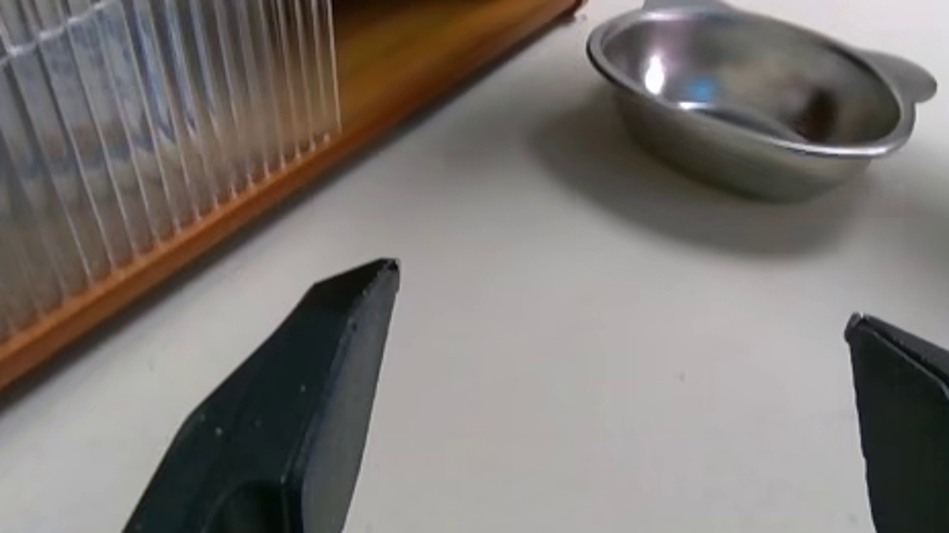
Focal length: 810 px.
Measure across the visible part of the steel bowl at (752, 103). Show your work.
True span ≈ 13.5 cm
Edge pixels: (589, 51), (896, 150)
Span in pixels = √((896 - 589)² + (150 - 51)²) = 323 px
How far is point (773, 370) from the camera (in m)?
0.275
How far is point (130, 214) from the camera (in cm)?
24.2
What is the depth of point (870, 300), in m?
0.311
